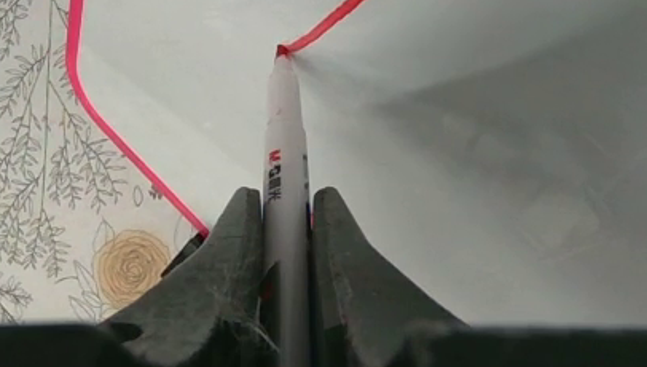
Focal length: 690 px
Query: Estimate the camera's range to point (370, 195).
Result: Estimated at 20 cm.
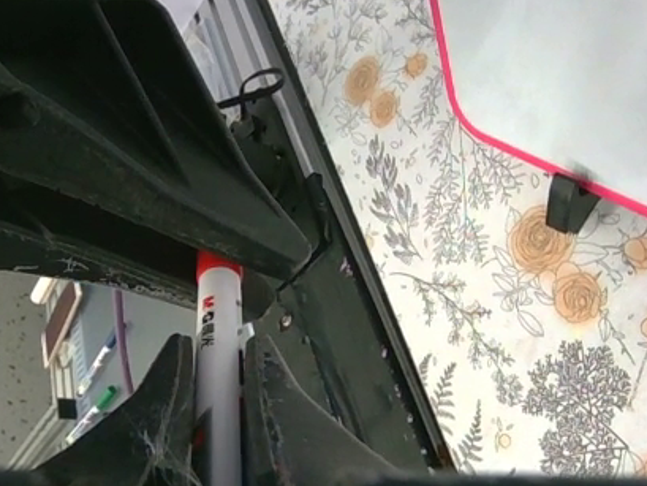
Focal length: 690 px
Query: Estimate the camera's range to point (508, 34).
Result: Estimated at 36 cm.
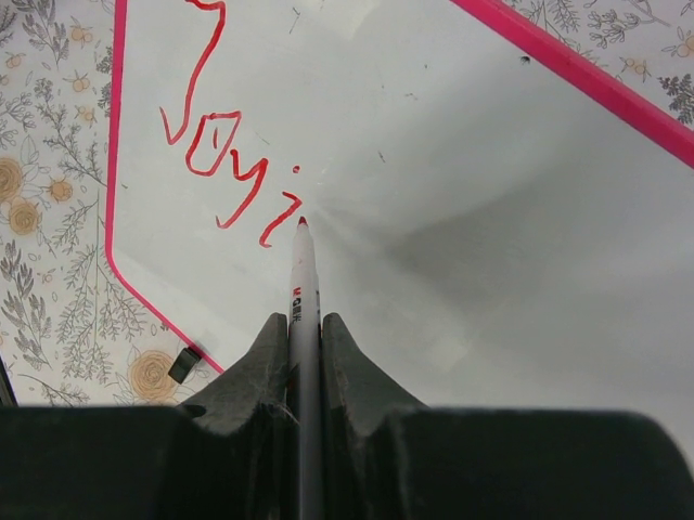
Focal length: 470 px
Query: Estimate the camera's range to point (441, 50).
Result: Estimated at 14 cm.
